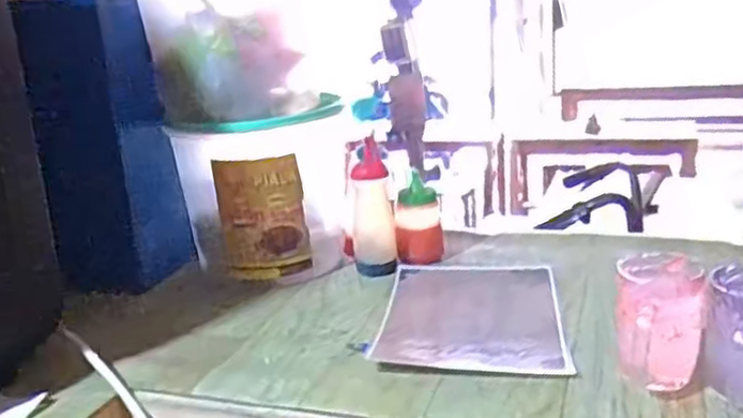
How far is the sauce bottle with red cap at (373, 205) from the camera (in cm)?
105.2
